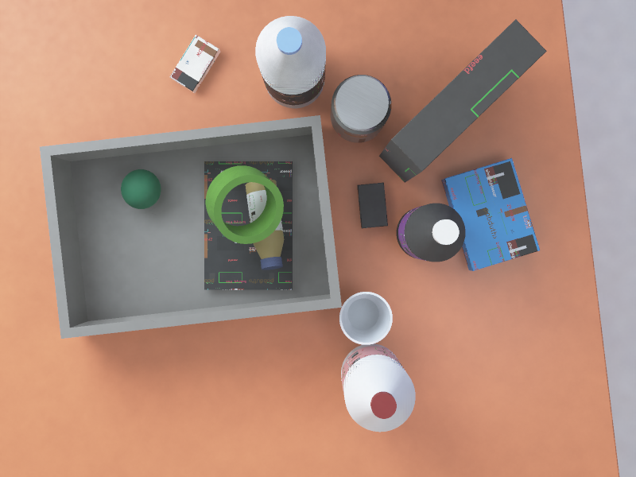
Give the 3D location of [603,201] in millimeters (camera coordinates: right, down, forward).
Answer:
(632, -82, 2455)

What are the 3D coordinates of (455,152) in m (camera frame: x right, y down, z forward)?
(0.200, -0.125, 1.610)

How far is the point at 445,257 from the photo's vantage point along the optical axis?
4.645 feet

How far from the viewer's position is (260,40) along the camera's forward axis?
1.368 meters

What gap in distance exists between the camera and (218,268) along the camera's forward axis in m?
1.596

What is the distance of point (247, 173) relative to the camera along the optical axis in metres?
1.468

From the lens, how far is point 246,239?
1491 mm

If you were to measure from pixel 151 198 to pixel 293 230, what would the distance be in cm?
21.0

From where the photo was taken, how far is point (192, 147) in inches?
63.07

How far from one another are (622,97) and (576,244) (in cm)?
95.3

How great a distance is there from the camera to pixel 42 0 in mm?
1610

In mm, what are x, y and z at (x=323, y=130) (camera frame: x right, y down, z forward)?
(9, -157, 1610)

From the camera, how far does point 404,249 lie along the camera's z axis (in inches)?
61.34

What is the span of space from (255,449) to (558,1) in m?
0.786

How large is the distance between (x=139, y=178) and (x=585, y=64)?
4.168ft

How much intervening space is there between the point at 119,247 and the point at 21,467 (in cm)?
35.1

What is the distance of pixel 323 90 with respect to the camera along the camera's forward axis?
1610 mm

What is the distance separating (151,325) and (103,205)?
22.0 centimetres
